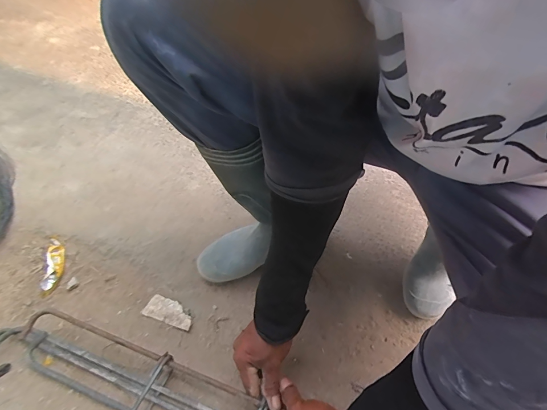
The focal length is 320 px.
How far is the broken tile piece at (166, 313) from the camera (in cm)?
57.6
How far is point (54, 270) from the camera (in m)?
0.61
